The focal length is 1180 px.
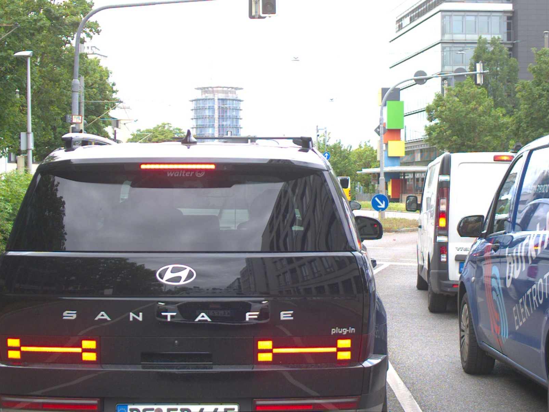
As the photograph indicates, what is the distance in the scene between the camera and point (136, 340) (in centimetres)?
492

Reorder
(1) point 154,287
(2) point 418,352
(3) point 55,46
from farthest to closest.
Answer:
1. (3) point 55,46
2. (2) point 418,352
3. (1) point 154,287

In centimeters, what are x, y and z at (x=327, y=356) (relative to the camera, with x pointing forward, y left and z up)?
(503, -23, -64)

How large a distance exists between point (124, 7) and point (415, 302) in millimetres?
15545

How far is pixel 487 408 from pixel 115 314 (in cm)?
398

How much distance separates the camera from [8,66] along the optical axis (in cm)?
4521

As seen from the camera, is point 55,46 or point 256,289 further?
point 55,46

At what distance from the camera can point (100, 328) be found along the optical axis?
4915 mm

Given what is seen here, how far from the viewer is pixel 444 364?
10290 millimetres

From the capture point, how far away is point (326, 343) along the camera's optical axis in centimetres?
493

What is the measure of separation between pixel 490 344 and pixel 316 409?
14.6ft

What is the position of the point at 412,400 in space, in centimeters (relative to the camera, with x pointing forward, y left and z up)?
(848, -100, -139)

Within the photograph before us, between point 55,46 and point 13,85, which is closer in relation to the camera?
point 13,85

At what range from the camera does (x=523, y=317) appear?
7.58 metres

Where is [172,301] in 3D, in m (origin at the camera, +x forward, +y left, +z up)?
(4.79, 0.42, -0.38)

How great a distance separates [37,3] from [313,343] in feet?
161

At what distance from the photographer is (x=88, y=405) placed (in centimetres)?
493

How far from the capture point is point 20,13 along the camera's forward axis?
4388cm

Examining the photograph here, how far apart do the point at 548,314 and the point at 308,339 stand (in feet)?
8.15

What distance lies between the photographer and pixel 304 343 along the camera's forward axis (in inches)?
195

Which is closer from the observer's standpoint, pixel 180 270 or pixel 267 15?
pixel 180 270

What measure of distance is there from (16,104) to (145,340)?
4733cm

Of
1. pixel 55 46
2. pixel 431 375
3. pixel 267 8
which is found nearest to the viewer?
pixel 431 375
